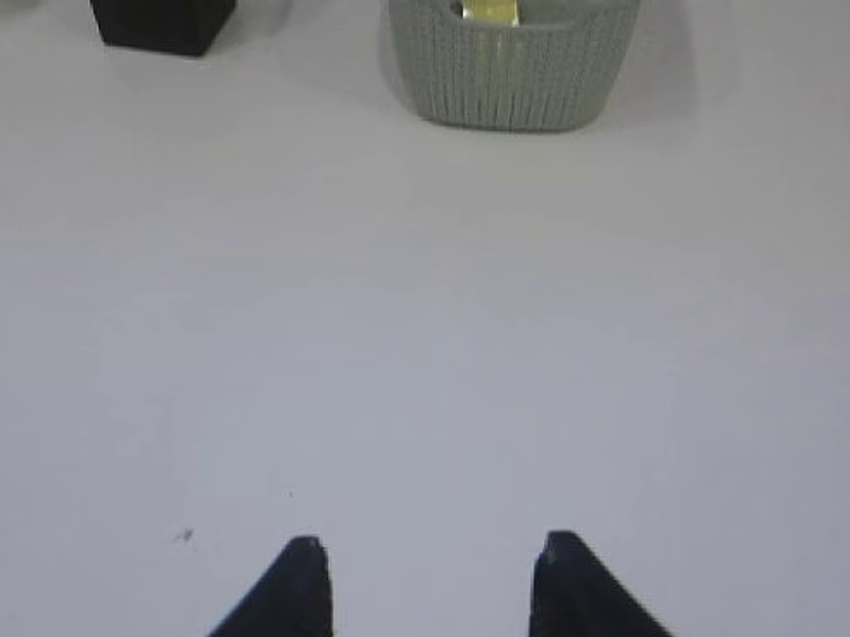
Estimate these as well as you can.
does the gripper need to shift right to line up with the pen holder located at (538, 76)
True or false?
true
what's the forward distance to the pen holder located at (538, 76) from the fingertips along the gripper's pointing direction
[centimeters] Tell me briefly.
Roughly 41.8 centimetres.
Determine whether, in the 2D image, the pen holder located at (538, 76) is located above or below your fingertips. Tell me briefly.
In the 2D image, the pen holder located at (538, 76) is above the fingertips.
